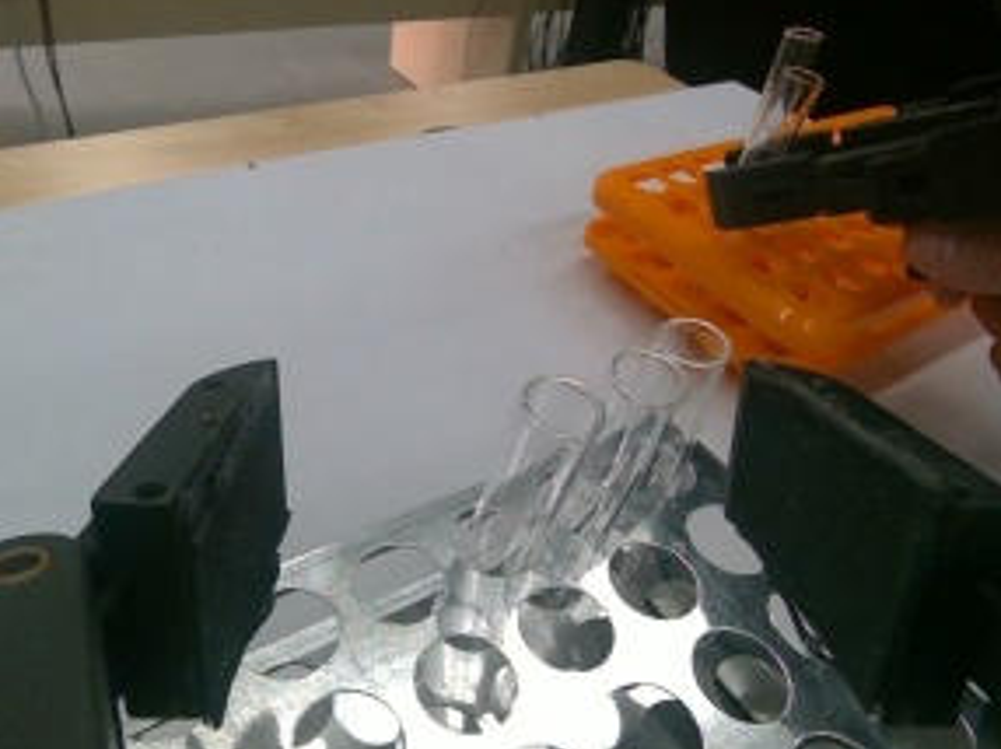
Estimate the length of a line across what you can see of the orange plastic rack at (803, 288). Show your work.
Actual size ≈ 14.3 cm
Opposite edges: (601, 179), (897, 337)
Size in pixels = sqrt((897 - 601)^2 + (337 - 179)^2) = 336 px
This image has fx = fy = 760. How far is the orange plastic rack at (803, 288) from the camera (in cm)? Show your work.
Distance = focal length * actual size / size in pixels = 760 * 14.3 / 336 = 32.3 cm
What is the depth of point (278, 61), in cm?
224.4
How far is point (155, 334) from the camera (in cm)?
30.0
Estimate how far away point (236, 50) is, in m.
2.268
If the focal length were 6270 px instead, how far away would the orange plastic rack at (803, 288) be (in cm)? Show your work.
Distance = focal length * actual size / size in pixels = 6270 * 14.3 / 336 = 266.8 cm
